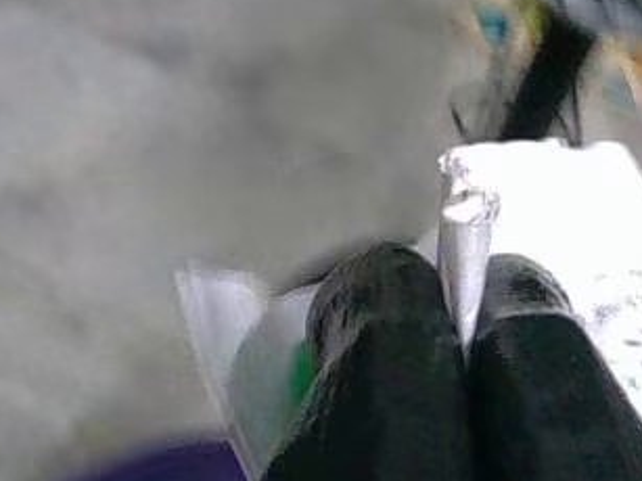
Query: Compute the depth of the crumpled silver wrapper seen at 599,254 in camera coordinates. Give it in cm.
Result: about 12.4 cm
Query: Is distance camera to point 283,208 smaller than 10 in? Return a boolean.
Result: false
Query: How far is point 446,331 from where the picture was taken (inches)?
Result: about 3.0 in
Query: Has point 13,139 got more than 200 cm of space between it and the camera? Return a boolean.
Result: false
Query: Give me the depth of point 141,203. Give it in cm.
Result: about 87.0 cm
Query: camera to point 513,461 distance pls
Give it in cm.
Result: about 6.3 cm
